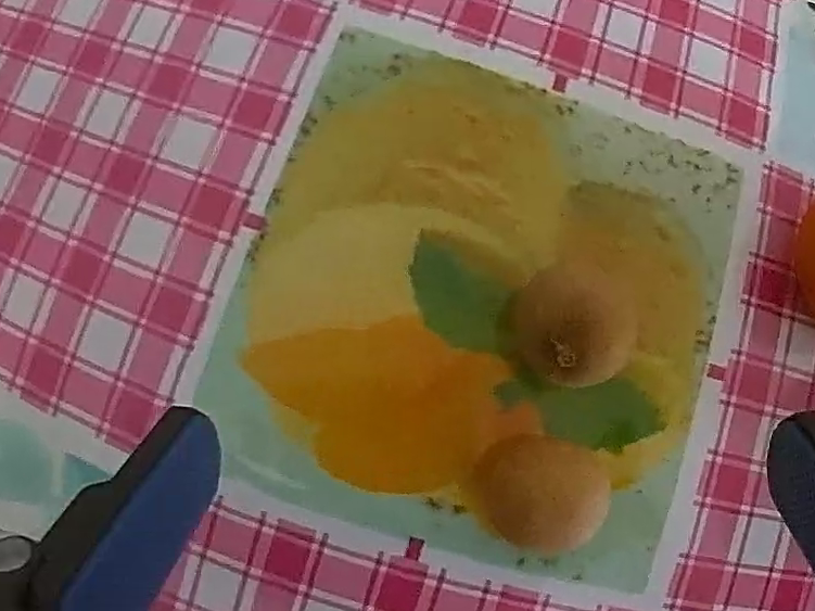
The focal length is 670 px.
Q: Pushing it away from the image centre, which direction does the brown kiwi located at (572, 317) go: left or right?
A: Right.
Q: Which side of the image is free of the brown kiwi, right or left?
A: Left.
